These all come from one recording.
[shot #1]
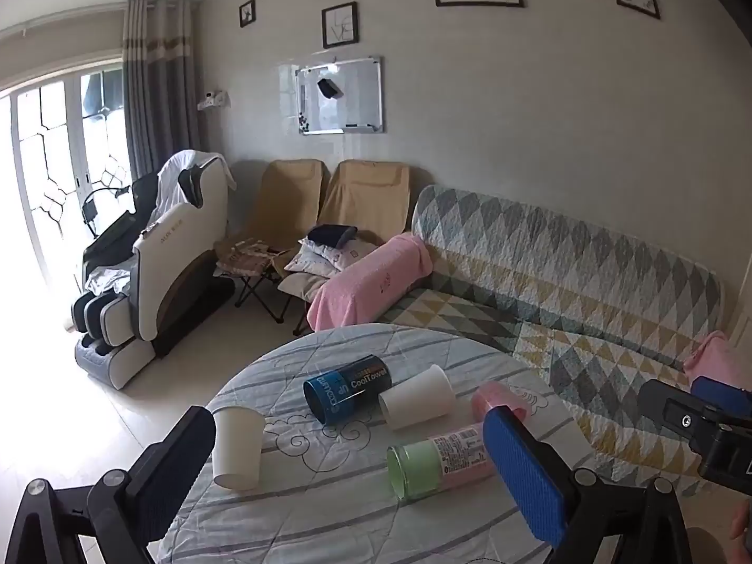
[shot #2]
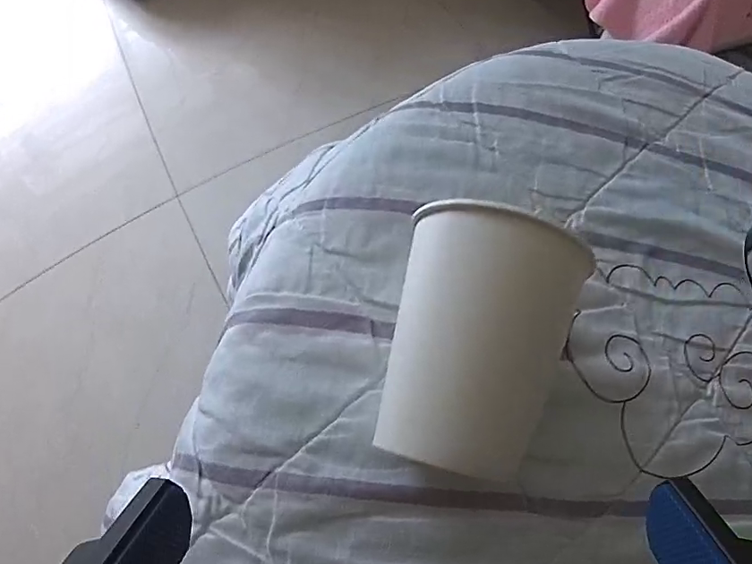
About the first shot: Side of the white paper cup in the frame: left.
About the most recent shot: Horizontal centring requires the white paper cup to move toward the left.
